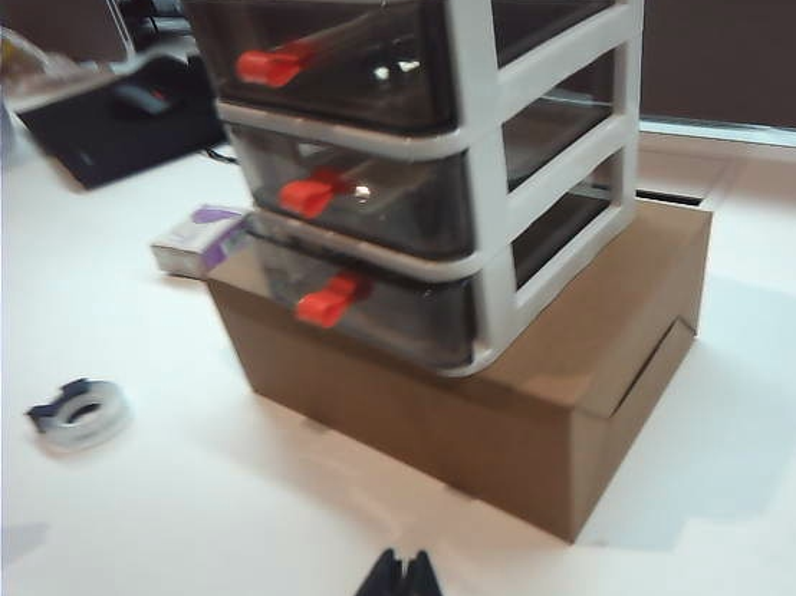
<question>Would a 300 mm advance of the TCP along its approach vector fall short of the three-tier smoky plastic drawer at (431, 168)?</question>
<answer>no</answer>
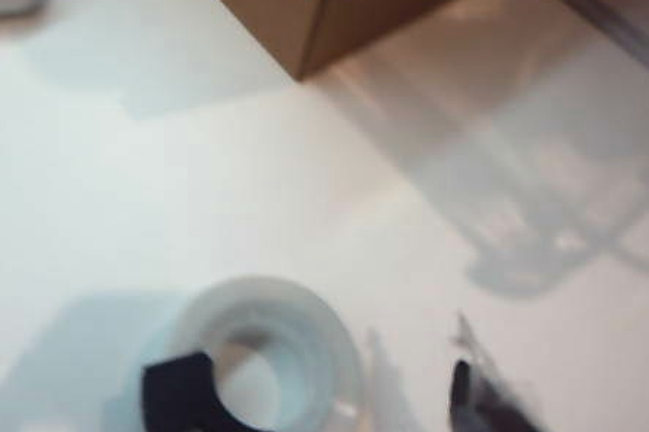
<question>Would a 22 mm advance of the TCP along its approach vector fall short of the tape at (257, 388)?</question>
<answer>yes</answer>
